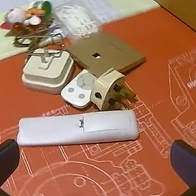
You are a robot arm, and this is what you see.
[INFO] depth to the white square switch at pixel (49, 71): 34.3 cm
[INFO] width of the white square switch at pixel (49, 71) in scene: 6.7 cm
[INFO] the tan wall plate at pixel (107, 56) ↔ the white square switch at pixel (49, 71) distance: 8.9 cm
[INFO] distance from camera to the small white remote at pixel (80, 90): 33.7 cm
